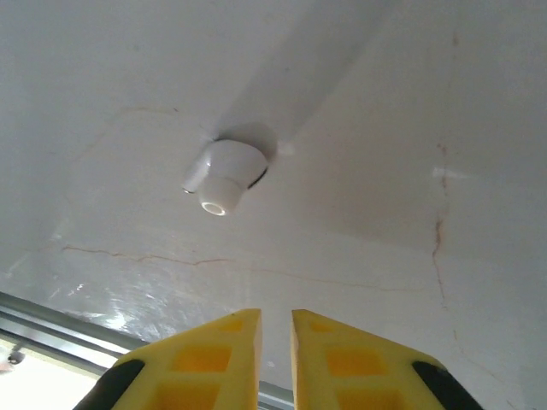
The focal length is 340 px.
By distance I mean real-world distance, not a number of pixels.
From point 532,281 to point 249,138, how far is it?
3.64 inches

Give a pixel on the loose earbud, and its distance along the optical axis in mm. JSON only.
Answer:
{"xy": [220, 175], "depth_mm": 99}

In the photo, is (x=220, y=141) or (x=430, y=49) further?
(x=220, y=141)

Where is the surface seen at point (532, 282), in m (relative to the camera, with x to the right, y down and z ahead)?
(0.076, 0.022, 0.096)

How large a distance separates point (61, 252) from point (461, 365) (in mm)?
189

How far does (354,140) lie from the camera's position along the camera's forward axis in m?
0.090

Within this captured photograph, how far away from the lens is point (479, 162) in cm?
8.3

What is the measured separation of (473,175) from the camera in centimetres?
8.5

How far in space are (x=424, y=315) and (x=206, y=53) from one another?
11.0 cm

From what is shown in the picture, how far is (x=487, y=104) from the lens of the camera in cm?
7.6

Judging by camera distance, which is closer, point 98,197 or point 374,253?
point 374,253

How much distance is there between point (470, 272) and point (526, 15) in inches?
2.72

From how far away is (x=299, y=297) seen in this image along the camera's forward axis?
13.3 centimetres

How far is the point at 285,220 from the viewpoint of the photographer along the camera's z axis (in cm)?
11.3

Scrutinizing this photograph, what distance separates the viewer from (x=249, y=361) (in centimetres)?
6.5

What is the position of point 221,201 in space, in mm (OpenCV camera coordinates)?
(-14, -1, 96)

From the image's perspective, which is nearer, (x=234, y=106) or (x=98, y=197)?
(x=234, y=106)

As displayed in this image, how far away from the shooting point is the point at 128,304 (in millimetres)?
181
